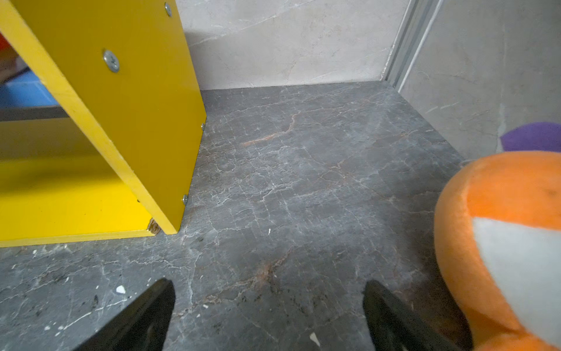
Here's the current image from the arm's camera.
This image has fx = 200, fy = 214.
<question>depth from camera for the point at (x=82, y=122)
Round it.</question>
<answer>10 centimetres</answer>
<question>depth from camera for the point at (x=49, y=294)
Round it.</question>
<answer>16 centimetres</answer>
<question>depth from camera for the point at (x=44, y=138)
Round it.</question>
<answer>28 centimetres</answer>
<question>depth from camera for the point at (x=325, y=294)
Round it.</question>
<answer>16 centimetres</answer>
